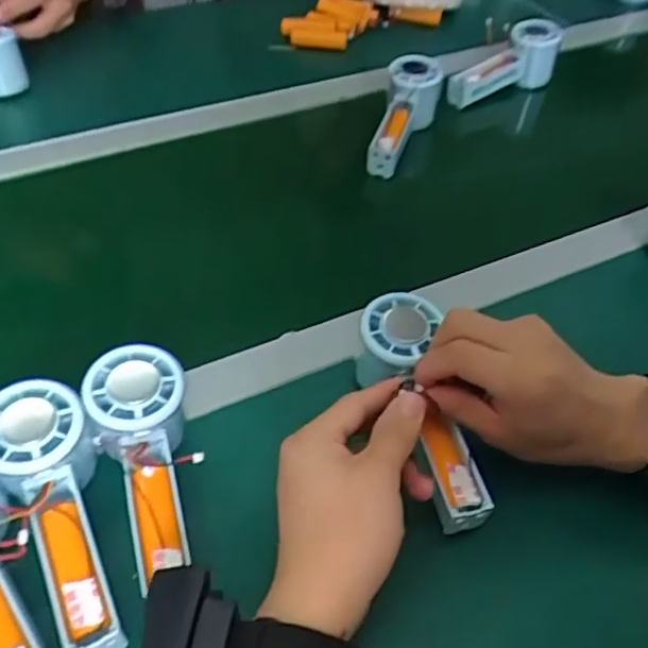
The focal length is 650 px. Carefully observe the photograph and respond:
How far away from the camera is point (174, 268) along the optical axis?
1016 mm

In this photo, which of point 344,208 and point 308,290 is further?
point 308,290

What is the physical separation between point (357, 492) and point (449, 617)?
0.110 meters

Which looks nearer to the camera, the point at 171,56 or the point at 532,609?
the point at 532,609

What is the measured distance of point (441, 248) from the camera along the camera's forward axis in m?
1.201

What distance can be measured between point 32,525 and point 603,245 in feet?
1.727

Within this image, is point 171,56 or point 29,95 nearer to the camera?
point 29,95

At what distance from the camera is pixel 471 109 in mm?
761

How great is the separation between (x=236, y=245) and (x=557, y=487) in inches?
27.69

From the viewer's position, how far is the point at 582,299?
0.537 m

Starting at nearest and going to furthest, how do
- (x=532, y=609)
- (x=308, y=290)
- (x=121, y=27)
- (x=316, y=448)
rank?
(x=316, y=448)
(x=532, y=609)
(x=121, y=27)
(x=308, y=290)

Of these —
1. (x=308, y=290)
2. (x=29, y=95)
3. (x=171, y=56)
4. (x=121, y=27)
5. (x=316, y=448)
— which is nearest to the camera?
(x=316, y=448)

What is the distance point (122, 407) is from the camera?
373 mm

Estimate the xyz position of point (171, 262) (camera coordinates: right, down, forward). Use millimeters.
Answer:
(-235, -94, 999)

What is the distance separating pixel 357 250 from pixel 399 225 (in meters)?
0.084

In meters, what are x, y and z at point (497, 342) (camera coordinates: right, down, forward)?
(0.099, 0.011, 0.369)

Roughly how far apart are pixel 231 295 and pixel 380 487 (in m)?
0.834

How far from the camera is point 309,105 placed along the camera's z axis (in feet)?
2.437

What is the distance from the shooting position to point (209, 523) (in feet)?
1.289

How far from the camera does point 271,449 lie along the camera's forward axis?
1.424ft

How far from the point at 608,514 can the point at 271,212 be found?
2.197 ft

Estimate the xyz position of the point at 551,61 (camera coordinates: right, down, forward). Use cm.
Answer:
(27.3, -31.4, 77.6)

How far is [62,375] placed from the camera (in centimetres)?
109.0
